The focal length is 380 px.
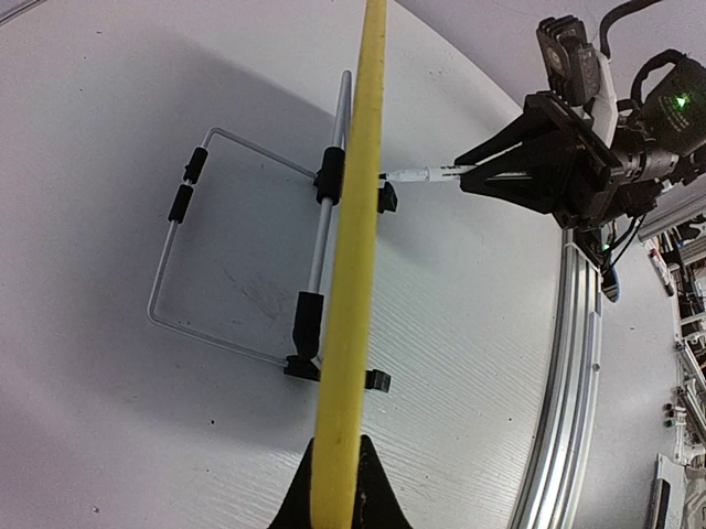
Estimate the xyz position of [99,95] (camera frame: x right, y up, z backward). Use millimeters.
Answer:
(-201, 134, -245)

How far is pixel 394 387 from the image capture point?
0.281 m

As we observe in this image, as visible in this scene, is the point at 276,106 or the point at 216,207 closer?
the point at 216,207

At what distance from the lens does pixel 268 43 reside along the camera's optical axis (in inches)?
13.95

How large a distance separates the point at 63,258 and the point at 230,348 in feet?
0.419

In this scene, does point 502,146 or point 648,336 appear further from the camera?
point 648,336

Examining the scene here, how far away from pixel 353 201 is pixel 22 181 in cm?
26.9

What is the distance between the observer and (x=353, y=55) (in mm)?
413

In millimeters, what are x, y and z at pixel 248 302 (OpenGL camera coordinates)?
(-65, -30, -249)

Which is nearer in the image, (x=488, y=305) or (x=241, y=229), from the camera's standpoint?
(x=241, y=229)

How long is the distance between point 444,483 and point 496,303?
191 mm

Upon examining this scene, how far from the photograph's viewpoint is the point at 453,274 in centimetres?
35.5

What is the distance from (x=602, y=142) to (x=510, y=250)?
0.719ft

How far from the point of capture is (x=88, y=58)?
250mm

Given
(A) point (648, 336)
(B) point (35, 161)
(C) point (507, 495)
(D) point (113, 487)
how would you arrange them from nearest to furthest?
1. (D) point (113, 487)
2. (B) point (35, 161)
3. (C) point (507, 495)
4. (A) point (648, 336)

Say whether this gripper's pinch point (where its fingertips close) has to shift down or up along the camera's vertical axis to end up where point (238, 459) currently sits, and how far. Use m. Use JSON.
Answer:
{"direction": "down", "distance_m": 0.075}

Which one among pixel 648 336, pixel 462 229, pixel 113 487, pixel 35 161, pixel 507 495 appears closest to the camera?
pixel 113 487

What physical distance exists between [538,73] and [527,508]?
68.6 cm

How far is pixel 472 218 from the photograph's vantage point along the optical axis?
402 millimetres

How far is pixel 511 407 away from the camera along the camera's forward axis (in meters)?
0.330

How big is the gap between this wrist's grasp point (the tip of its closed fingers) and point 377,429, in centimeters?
18.7

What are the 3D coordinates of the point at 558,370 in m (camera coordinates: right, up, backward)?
(0.251, -0.132, -0.375)

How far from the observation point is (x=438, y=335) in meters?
0.319

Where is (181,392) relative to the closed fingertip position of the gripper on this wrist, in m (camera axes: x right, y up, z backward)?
(-0.100, -0.031, -0.113)

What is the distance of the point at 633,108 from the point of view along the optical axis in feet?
0.724

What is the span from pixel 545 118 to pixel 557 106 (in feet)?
0.074

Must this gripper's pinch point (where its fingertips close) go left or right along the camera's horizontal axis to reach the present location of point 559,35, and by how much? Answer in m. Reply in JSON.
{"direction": "right", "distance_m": 0.123}
